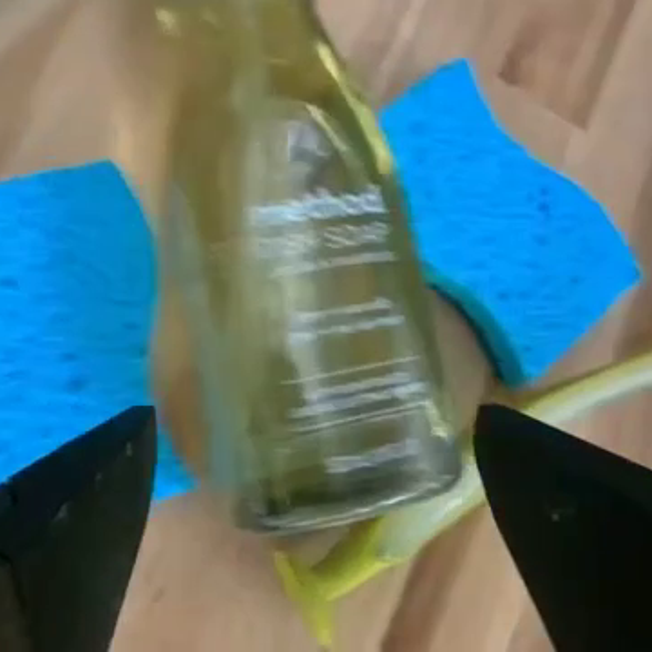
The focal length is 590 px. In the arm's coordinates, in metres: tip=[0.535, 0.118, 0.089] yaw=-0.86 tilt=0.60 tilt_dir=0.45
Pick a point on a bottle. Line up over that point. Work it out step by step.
Bottle: at (305, 345)
Going straight down, the gripper lands at: (297, 429)
Gap right in the picture ≈ 0.001 m
Gap up in the picture ≈ 0.019 m
Picture right, in the arm's axes = (cos(yaw), sin(yaw)) = (cos(-0.86), sin(-0.86)) = (0.652, -0.758)
Picture up, in the arm's axes = (-sin(yaw), cos(yaw)) = (0.758, 0.652)
Move = gap right × picture right + gap up × picture up = 0.001 × (0.652, -0.758) + 0.019 × (0.758, 0.652) = (0.015, 0.012) m
Target = tip + move = (0.535, 0.118) + (0.015, 0.012) = (0.550, 0.130) m
Distance to move = √(0.015² + 0.012²) = 0.019 m
Lined up before the move (within 0.02 m)? 0.019 < 0.02, so yes
